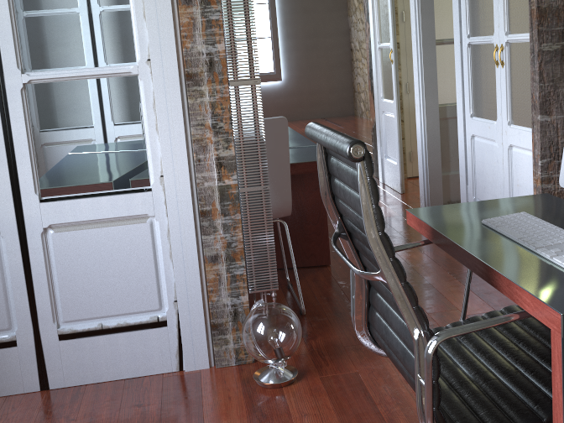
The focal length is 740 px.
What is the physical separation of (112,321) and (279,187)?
897mm

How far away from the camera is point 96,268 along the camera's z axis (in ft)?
9.25

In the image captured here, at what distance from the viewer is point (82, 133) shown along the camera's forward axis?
2.72 metres

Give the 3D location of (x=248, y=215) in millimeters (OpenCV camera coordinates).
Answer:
(-127, 13, 2796)

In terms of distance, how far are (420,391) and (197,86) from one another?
161 cm

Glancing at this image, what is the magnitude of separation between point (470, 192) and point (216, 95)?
2.15 m

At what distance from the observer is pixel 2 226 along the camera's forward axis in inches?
108

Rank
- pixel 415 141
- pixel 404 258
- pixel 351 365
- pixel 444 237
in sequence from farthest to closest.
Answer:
pixel 415 141 > pixel 404 258 > pixel 351 365 > pixel 444 237

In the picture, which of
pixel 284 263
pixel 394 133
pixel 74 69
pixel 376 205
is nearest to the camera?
pixel 376 205

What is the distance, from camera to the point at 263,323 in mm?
2644

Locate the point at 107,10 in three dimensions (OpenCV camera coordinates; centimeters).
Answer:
(-62, -72, 264)

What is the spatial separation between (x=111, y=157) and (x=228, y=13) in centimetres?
68

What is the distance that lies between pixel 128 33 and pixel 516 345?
5.64 ft

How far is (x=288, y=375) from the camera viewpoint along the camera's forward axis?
9.01 ft

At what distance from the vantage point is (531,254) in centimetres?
155

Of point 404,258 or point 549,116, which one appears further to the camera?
point 404,258

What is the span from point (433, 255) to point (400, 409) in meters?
1.78

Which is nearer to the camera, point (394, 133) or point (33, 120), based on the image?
point (33, 120)

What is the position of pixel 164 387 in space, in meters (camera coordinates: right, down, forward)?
(-0.43, 0.65, 2.81)

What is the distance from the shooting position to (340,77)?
12.5 m

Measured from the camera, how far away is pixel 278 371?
275 cm

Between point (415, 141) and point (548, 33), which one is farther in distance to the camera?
point (415, 141)

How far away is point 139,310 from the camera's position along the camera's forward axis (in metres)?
2.88
